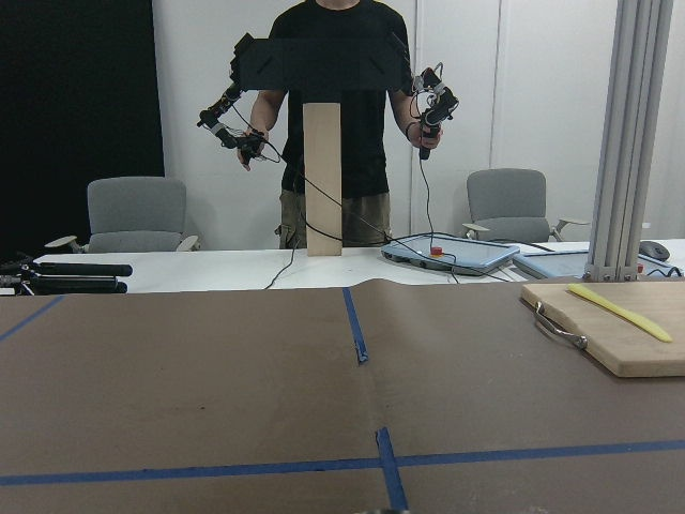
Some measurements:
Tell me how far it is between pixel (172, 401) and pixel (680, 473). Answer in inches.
~15.2 inches

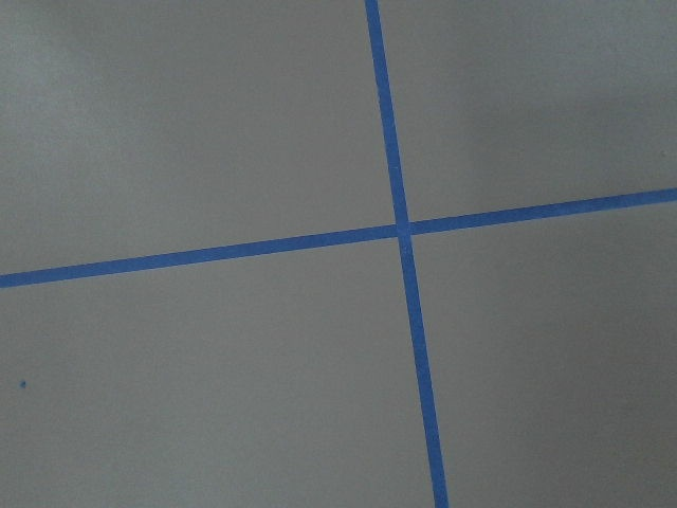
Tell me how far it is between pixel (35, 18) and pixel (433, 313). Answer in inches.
~15.4 inches

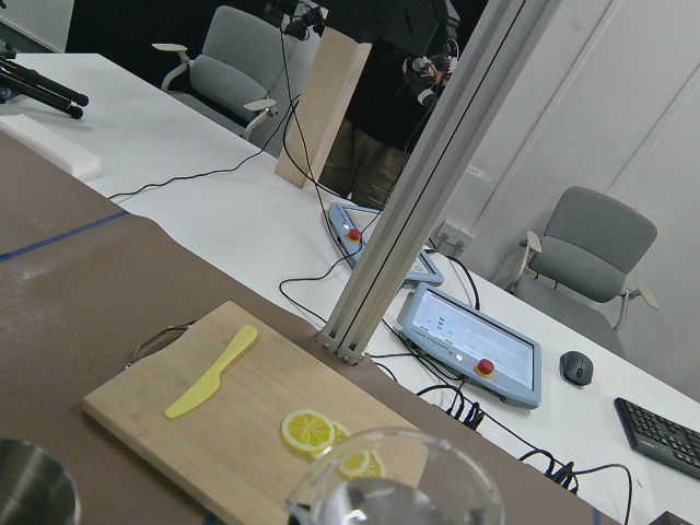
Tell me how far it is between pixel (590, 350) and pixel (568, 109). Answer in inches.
~53.2 inches

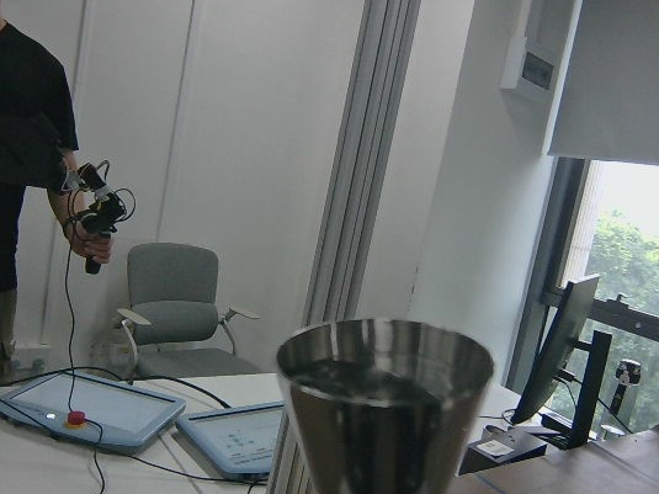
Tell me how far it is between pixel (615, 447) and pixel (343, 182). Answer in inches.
~40.5 inches

